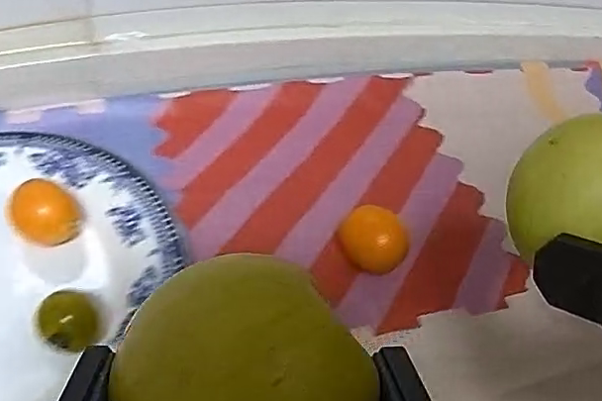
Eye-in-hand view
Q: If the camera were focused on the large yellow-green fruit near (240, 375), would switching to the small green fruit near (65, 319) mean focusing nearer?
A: no
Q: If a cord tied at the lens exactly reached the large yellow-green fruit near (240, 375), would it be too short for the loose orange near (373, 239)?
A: yes
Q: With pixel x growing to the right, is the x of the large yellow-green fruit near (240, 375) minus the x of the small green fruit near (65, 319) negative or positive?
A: positive
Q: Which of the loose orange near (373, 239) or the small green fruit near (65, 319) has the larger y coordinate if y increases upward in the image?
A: the loose orange
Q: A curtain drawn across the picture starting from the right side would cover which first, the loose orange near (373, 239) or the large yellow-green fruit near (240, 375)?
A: the loose orange
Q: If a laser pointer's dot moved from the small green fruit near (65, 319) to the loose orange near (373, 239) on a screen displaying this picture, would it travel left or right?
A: right
